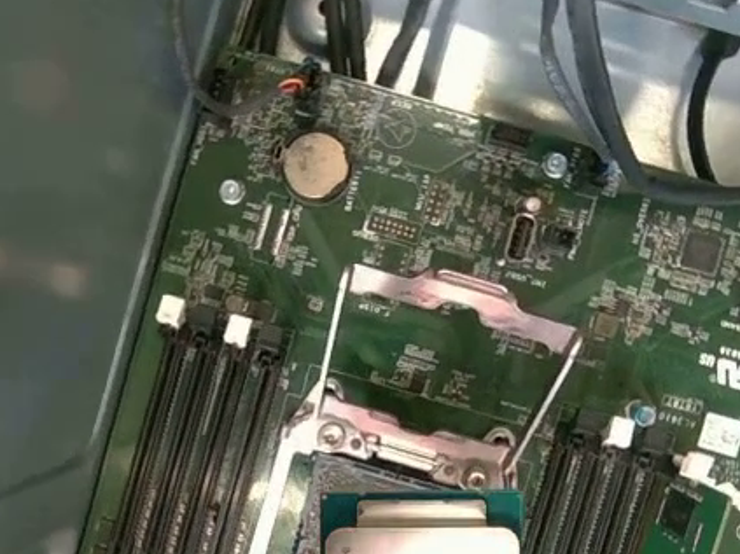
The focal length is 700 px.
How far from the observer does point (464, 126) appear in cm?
22.0

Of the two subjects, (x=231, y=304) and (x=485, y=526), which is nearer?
(x=485, y=526)

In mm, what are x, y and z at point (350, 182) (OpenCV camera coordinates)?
(-6, -29, 220)

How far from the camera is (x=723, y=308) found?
21.4 cm

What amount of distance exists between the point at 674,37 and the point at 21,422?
0.227m

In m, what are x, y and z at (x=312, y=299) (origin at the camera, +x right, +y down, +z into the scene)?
(-0.018, 0.007, 0.218)

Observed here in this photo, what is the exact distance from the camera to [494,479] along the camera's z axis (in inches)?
7.81

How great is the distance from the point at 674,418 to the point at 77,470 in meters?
0.183

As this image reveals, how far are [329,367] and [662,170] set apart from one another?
120 mm

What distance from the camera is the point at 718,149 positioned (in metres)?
0.230

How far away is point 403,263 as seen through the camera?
0.715 feet

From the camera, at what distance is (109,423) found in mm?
216

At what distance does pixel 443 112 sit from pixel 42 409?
14.3cm

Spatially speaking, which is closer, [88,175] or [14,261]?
[14,261]

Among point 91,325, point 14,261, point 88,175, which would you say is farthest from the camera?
point 91,325

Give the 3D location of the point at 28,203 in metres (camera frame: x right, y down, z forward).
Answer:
(-0.070, -0.015, 0.145)

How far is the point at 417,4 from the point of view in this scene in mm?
238

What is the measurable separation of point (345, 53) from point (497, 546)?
6.32 inches

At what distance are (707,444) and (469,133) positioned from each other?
0.403 feet

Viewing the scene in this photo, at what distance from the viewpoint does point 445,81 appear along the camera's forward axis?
0.236 metres

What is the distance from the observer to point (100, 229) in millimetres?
181

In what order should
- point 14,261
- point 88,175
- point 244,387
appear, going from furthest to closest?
1. point 244,387
2. point 88,175
3. point 14,261
